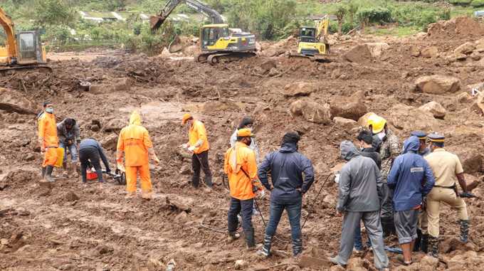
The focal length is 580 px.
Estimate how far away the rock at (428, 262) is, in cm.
701.8
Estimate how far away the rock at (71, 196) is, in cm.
1028.9
